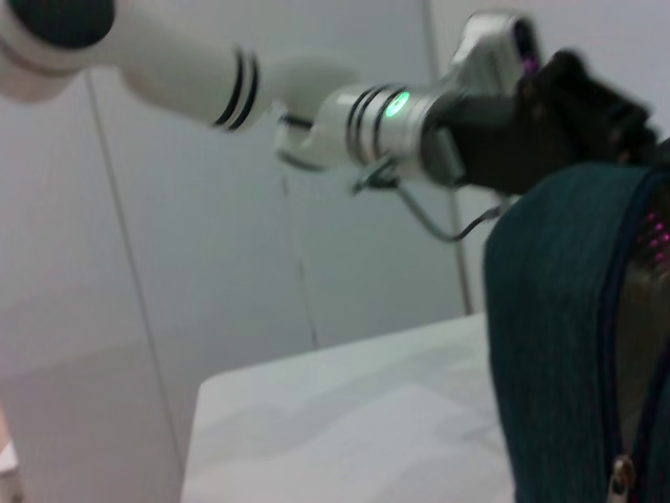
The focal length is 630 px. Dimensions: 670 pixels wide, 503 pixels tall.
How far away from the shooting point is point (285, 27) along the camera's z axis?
128.9 cm

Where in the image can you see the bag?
(565,313)

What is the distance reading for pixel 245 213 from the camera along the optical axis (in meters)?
1.378

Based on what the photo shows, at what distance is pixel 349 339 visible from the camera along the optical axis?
4.733 feet

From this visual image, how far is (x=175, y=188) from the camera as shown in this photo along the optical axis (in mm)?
1366

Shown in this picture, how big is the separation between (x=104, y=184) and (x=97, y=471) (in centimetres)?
68.5

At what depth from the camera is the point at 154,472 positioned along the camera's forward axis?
59.93 inches

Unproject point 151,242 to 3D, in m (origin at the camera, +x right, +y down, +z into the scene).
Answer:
(-0.418, -0.024, 1.394)

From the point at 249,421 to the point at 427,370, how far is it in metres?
0.168

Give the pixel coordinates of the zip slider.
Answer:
(622, 476)

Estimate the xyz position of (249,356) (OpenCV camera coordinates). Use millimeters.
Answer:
(-212, 237, 1452)

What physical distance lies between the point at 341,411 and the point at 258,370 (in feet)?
0.472

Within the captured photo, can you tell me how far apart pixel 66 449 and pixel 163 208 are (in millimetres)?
634

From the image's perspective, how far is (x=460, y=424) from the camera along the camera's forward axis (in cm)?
48.1

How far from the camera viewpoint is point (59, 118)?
134.3 cm

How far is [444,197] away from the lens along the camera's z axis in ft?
4.456
